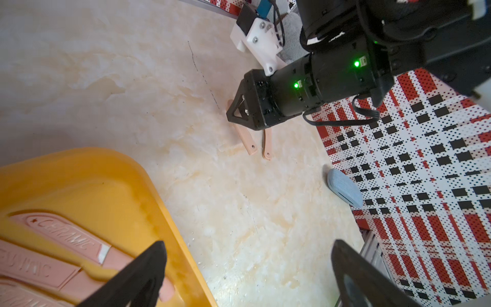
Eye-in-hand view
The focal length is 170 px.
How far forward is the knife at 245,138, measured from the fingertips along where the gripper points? Along the tool axis, the knife at 245,138 sits beyond the tool tip by 255 millimetres.
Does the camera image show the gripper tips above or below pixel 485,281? The gripper tips appear above pixel 485,281 in the camera image.
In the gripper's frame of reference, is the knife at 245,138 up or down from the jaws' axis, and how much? The TCP, moving up or down in gripper coordinates to center on the knife at 245,138, needs to go 45 millimetres down.
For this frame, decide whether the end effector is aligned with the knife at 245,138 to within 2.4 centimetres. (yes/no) no
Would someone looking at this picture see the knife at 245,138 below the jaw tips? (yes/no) No.
